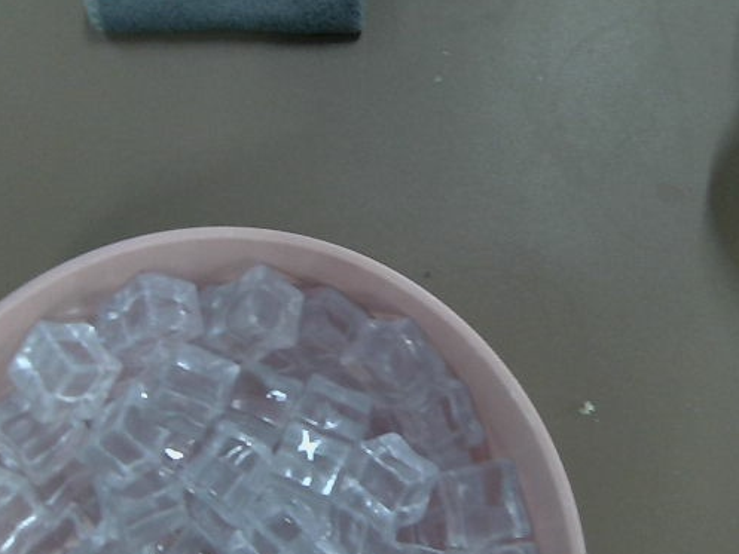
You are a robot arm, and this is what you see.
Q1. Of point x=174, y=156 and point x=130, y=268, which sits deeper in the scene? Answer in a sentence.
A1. It's point x=174, y=156.

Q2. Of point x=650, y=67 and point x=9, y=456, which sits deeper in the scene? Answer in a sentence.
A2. It's point x=650, y=67.

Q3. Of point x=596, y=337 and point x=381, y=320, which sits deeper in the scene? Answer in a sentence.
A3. It's point x=596, y=337.

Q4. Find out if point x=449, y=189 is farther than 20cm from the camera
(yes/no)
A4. Yes

